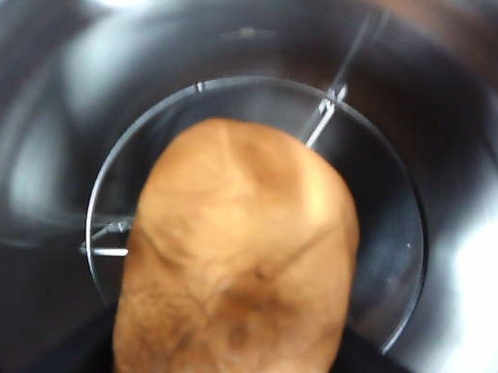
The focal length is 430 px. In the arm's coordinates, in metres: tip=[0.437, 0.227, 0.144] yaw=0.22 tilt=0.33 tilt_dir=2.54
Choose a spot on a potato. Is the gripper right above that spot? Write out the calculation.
Potato: at (237, 287)
Spot straight below the gripper: (213, 312)
Error right in the picture ≈ 0.011 m
Error up in the picture ≈ 0.019 m
Picture right, in the arm's axes = (cos(yaw), sin(yaw)) = (cos(0.22), sin(0.22)) = (0.976, 0.218)
Picture up, in the arm's axes = (-sin(yaw), cos(yaw)) = (-0.218, 0.976)
Move = error right × picture right + error up × picture up = 0.011 × (0.976, 0.218) + 0.019 × (-0.218, 0.976) = (0.007, 0.021) m
Target = tip + move = (0.437, 0.227) + (0.007, 0.021) = (0.444, 0.248) m
Length of the move = √(0.007² + 0.021²) = 0.022 m
Lined up (within 0.02 m)? 0.022 ≥ 0.02, so no
